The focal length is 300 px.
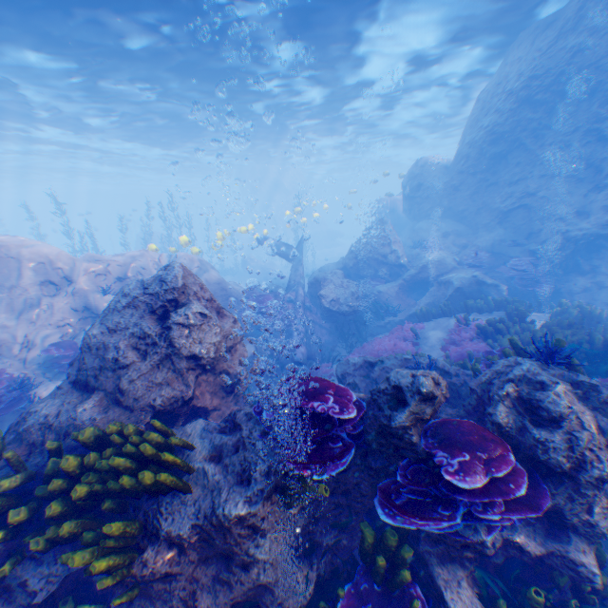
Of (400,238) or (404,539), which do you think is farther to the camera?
(400,238)

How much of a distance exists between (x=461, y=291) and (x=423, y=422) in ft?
34.3

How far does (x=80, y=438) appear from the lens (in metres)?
3.56

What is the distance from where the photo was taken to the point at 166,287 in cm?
498

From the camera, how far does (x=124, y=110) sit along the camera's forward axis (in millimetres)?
20172

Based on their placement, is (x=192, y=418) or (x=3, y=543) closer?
(x=3, y=543)

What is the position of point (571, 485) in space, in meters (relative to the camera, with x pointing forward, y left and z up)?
(3.44, -3.03, -2.06)

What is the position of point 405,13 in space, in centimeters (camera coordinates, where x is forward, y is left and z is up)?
(1171, -390, 1118)

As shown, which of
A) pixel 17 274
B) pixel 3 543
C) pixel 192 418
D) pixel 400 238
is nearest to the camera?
pixel 3 543

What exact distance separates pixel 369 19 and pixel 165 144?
79.6 feet

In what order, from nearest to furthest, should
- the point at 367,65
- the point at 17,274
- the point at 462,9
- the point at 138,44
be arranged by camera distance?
the point at 17,274
the point at 462,9
the point at 138,44
the point at 367,65

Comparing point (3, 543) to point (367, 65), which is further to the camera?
point (367, 65)

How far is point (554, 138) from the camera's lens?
1305 cm

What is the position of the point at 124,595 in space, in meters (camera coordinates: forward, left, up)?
(2.99, 1.76, -2.86)

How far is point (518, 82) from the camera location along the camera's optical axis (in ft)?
42.6

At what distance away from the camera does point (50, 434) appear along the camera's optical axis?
4.17 metres

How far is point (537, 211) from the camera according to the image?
1393 cm

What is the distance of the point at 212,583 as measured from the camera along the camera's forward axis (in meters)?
3.42

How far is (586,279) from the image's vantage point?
12.5 m

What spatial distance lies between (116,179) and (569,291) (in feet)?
196

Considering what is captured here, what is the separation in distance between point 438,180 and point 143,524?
1975 cm

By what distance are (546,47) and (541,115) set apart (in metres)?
2.38

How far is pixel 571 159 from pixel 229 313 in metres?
15.7
